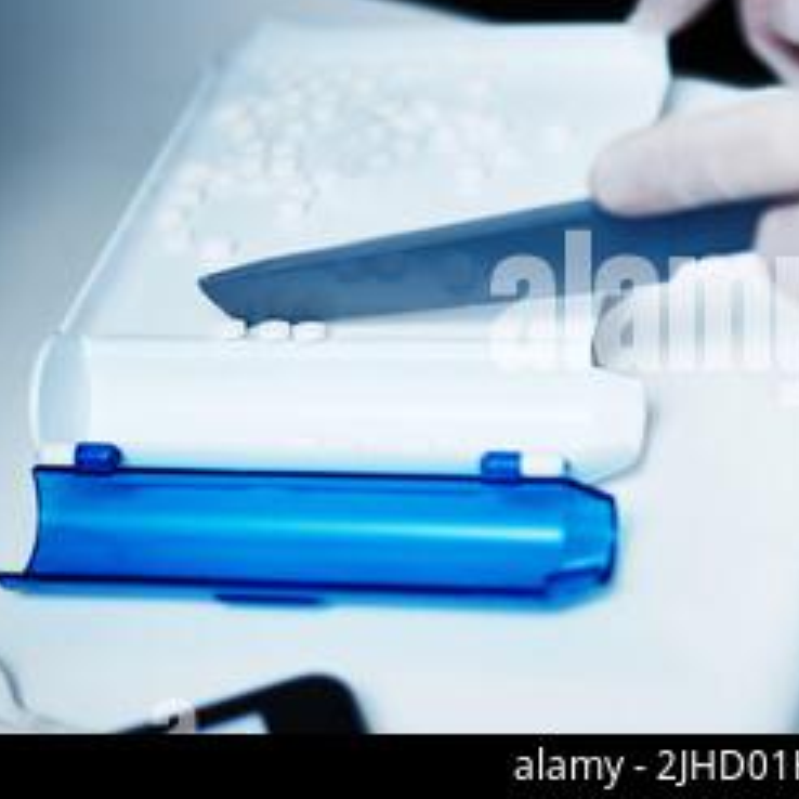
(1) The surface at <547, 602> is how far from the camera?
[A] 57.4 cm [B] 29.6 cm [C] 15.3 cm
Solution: A
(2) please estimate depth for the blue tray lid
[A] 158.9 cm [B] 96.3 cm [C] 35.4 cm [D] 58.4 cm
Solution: D
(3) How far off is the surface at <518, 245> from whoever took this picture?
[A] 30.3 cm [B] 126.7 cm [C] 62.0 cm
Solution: C
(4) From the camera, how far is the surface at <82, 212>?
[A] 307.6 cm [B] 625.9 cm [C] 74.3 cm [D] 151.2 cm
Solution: C
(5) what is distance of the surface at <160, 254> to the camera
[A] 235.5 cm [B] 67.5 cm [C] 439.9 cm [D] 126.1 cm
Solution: B
